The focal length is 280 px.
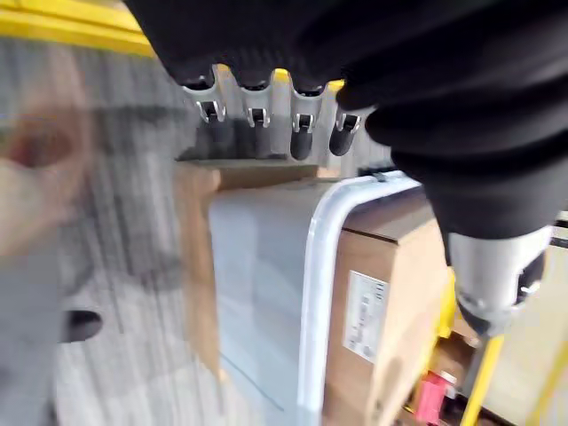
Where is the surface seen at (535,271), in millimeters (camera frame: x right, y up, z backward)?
(69, -11, -78)

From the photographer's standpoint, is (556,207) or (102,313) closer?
(556,207)

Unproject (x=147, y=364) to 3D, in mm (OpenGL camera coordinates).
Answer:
(-347, -325, -678)

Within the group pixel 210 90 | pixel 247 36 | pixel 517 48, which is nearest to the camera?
pixel 517 48

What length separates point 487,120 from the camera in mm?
49

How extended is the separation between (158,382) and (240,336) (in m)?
0.35

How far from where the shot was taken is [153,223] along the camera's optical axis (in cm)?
60.6

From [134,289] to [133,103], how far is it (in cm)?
38.4

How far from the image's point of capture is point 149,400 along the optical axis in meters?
0.70

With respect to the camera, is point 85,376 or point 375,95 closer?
point 375,95

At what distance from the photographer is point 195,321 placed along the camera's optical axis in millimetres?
700

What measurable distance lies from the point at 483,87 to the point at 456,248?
0.05m

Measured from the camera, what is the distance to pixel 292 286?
1.226 feet

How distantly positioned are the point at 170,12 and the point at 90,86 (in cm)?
55.3

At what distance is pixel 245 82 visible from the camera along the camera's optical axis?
4.67 inches

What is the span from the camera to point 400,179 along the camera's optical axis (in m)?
0.42

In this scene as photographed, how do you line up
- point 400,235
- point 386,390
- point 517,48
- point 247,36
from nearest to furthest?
point 517,48
point 247,36
point 400,235
point 386,390

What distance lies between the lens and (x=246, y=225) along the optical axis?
1.429 ft

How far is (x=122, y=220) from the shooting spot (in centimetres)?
56.3

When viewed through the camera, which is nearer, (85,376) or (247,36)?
(247,36)

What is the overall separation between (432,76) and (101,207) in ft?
2.03

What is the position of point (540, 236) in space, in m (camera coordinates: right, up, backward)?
(0.061, -0.001, -0.068)

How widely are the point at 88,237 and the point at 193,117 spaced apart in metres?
0.32
